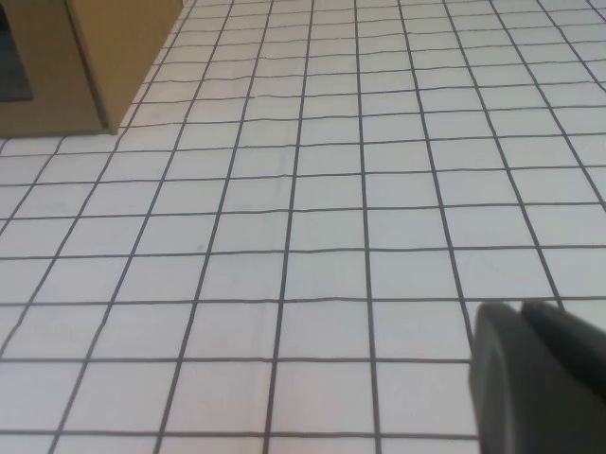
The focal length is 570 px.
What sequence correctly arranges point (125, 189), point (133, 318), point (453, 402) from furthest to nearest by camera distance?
point (125, 189) → point (133, 318) → point (453, 402)

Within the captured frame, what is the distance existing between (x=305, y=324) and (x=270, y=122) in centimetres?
20.3

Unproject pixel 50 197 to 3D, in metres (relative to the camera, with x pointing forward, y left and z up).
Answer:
(0.395, 0.167, 0.025)

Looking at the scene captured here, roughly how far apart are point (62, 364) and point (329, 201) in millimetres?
178

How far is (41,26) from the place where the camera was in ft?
1.24

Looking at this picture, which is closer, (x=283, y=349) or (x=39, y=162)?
(x=283, y=349)

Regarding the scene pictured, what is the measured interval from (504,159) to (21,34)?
1.080 ft

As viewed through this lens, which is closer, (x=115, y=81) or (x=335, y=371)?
(x=335, y=371)

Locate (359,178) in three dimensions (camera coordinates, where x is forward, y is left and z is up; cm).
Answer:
(37.7, -4.3, 3.6)

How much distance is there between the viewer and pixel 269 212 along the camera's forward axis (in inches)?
14.17

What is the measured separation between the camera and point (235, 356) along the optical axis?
279mm

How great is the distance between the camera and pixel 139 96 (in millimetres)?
494

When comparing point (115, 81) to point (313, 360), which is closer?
point (313, 360)

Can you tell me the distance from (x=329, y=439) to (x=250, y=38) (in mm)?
427

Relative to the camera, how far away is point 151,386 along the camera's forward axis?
0.27 meters

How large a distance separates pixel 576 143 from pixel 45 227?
0.35 m

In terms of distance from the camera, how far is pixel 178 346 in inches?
11.31

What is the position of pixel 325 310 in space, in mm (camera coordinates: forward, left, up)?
(295, -16, -40)

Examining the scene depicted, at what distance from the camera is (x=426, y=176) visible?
1.215 ft

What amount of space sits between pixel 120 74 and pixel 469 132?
0.906ft

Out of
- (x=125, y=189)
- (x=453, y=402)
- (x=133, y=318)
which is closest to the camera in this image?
(x=453, y=402)

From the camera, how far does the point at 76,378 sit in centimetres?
27.9

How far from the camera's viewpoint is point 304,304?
0.982ft
